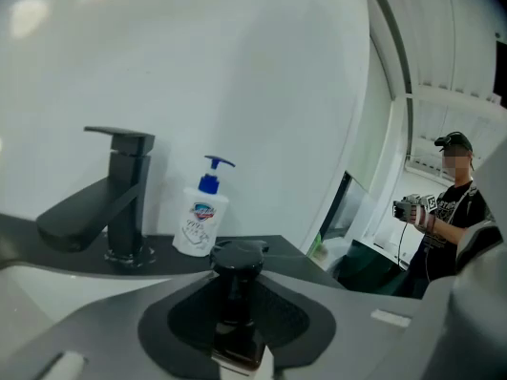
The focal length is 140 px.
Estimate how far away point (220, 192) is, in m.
0.300
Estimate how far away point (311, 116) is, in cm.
34.0
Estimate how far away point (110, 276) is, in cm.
14.8
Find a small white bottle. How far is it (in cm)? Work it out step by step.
Position in the image: (204, 206)
Edge pixels: (183, 201), (224, 210)
Apparent span = sqrt((224 - 183)^2 + (210 - 201)^2) = 42 px
Physical span ≈ 6.7 cm
Distance from the camera = focal length * physical span / apparent span = 140 * 6.7 / 42 = 22.3 cm
